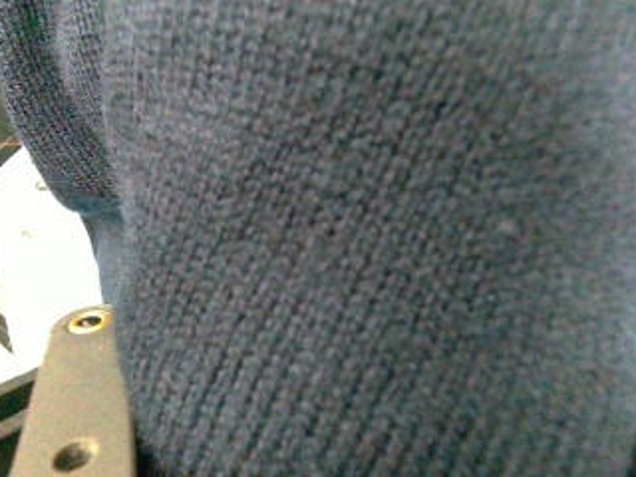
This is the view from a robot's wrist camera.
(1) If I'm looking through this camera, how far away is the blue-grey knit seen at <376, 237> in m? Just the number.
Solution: 0.057
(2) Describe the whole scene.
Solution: A dark blue-grey knitted fabric fills most of the view, seen so close that its individual stitches show. At the lower left is a flat, brownish-grey piece with round holes, one of them ringed in a brassy colour. A bright white area shows behind it at the left edge.
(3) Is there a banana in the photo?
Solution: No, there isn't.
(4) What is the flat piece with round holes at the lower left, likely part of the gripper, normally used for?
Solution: It is normally used for gripping and holding objects.
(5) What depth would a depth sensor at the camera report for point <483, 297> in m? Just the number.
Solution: 0.057
